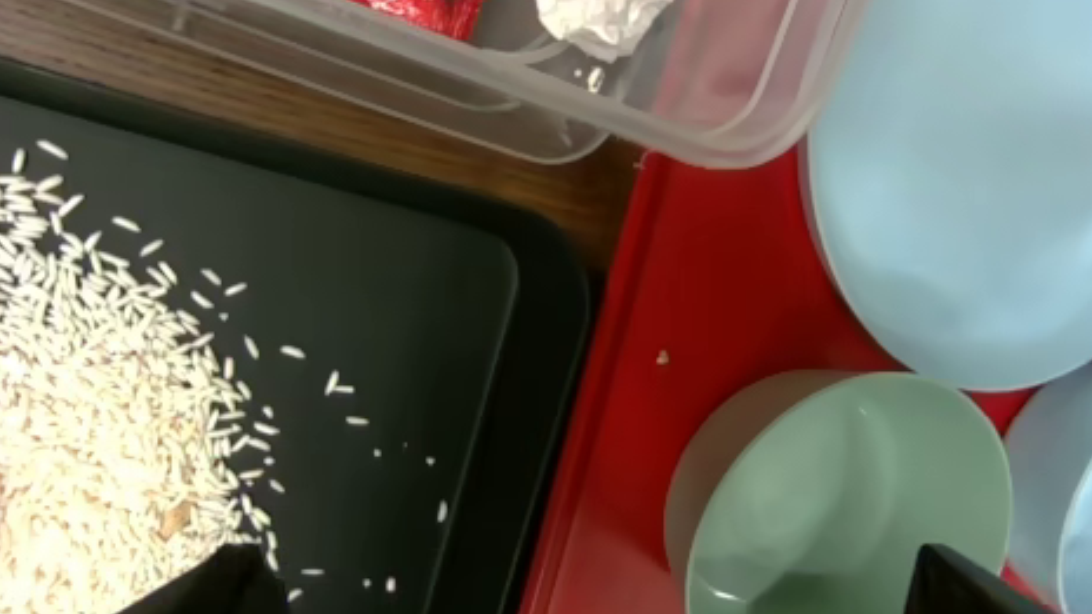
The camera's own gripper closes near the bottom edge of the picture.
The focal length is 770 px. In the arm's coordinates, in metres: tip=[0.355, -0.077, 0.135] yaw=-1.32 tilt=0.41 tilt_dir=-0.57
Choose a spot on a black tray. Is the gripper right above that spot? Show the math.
Black tray: at (431, 292)
Where the gripper would land: (448, 344)
Gap right in the image ~ -0.004 m
Gap up in the image ~ 0.016 m
Image right, in the arm's axes = (cos(yaw), sin(yaw)) = (cos(-1.32), sin(-1.32)) = (0.248, -0.969)
Image up, in the arm's axes = (-sin(yaw), cos(yaw)) = (0.969, 0.248)
Move = gap right * image right + gap up * image up = -0.004 * (0.248, -0.969) + 0.016 * (0.969, 0.248) = (0.015, 0.008) m
New position = tip + move = (0.355, -0.077) + (0.015, 0.008) = (0.370, -0.069) m
Distance to move = sqrt(0.015**2 + 0.008**2) = 0.017 m
Lined up (within 0.02 m)? 0.017 < 0.02, so yes
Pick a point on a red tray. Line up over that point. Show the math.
Red tray: at (643, 361)
Where the gripper would land: (448, 344)
Gap right in the image ~ 0.063 m
Gap up in the image ~ -0.010 m
Image right, in the arm's axes = (cos(yaw), sin(yaw)) = (cos(-1.32), sin(-1.32)) = (0.248, -0.969)
Image up, in the arm's axes = (-sin(yaw), cos(yaw)) = (0.969, 0.248)
Move = gap right * image right + gap up * image up = 0.063 * (0.248, -0.969) + (-0.010) * (0.969, 0.248) = (0.006, -0.064) m
New position = tip + move = (0.355, -0.077) + (0.006, -0.064) = (0.361, -0.141) m
Distance to move = sqrt(0.006**2 + (-0.064)**2) = 0.064 m
Lined up before moving (within 0.02 m)? 0.064 >= 0.02, so no
